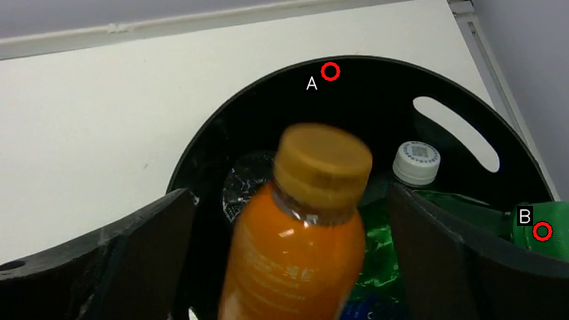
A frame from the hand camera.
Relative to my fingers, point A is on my right.
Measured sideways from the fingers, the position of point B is 0.121 m right.
